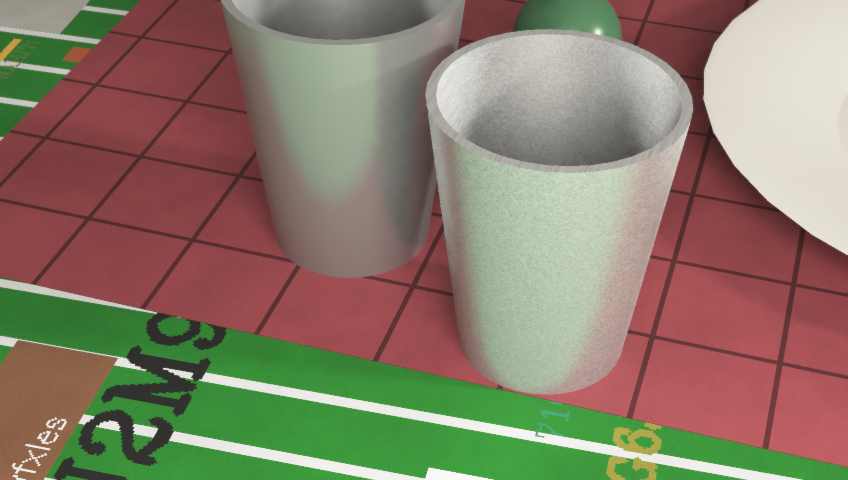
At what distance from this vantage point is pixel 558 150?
0.43 metres

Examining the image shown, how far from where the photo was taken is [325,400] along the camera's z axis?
0.42m

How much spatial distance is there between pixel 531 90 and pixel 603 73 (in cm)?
2.2

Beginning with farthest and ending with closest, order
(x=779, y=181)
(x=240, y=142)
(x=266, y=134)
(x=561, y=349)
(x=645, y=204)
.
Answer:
(x=240, y=142) → (x=779, y=181) → (x=266, y=134) → (x=561, y=349) → (x=645, y=204)

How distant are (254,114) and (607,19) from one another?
16.2 centimetres

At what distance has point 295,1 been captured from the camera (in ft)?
1.50

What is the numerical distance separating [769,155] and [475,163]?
0.556 feet

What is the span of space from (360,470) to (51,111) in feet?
0.74

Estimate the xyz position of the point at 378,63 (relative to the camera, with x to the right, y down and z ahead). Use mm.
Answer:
(-13, -51, 402)

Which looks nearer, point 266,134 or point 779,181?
point 266,134

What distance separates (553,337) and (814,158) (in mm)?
156

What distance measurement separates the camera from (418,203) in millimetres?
454

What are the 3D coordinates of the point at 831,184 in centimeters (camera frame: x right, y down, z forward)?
(14.3, -1.9, 48.8)

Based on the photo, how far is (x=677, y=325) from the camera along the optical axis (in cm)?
44.5

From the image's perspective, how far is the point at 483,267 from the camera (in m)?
0.39

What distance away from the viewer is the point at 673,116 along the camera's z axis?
0.39 metres

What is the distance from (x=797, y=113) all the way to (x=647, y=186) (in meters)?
0.18

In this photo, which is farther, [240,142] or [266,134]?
[240,142]

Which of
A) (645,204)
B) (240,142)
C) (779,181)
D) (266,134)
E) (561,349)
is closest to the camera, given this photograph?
(645,204)

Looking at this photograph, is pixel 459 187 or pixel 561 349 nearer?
pixel 459 187

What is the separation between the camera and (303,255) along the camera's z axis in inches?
18.17

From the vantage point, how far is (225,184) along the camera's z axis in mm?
504

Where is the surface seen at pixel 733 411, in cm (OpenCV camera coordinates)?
(9.2, 5.1, 41.4)
